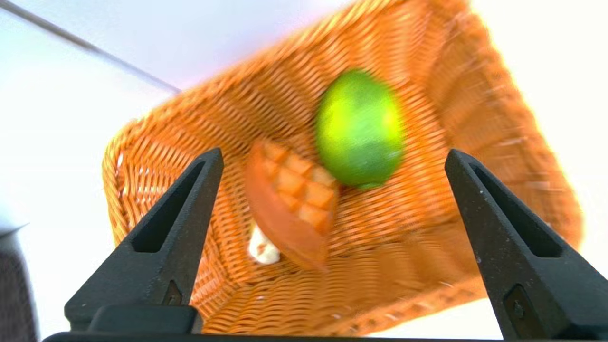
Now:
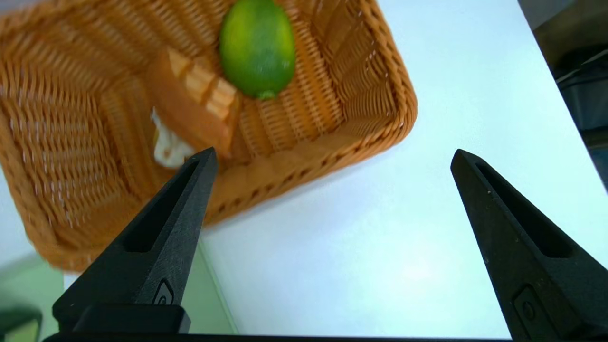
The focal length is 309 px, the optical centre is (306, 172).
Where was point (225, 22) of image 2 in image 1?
[322, 109]
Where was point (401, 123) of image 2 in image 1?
hidden
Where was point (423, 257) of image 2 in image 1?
out of view
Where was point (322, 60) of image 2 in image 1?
[441, 131]
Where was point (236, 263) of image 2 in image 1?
out of view
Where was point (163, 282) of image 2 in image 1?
on the gripper
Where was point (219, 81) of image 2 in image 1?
[316, 172]
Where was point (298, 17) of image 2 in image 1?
[408, 81]
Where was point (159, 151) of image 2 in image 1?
[253, 246]
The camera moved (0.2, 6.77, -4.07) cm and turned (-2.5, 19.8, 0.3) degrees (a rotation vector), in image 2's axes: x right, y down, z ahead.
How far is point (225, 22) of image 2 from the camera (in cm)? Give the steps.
Match in image 1: (322, 109)
Lens distortion: small
Without the rotation = (322, 109) rotated by (2.5, -19.8, -0.3) degrees = (212, 92)
Shift in y = 92 - 22 = 70 px
Pixels from centre = 92 - 172 = -80 px
Depth = (focal length * move down - pixels from centre * move ahead) / shift = (309 * 6.77 - (-80) * (-4.07)) / 70 = (2091.93 - 325.6) / 70 = 1766.33 / 70 = 25.2 cm
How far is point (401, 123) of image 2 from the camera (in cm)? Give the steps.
Match in image 1: hidden, so can't triangulate
Depth by eye: about 22.6 cm
